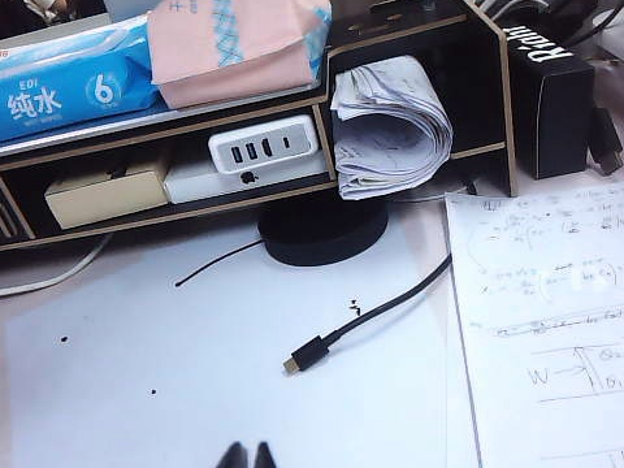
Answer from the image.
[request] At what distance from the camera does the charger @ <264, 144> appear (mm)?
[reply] It's 426 mm away.
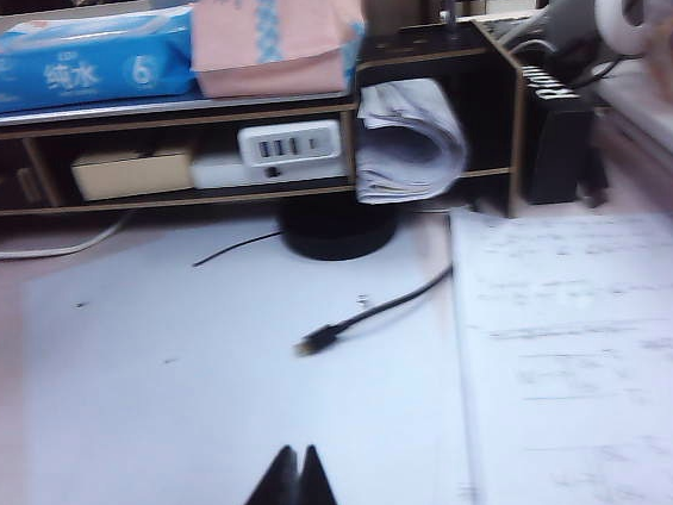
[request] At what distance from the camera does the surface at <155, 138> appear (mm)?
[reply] It's 462 mm away.
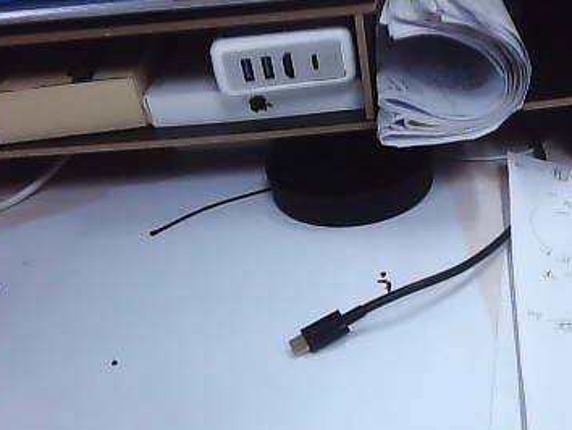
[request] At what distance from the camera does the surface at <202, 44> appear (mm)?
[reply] It's 492 mm away.
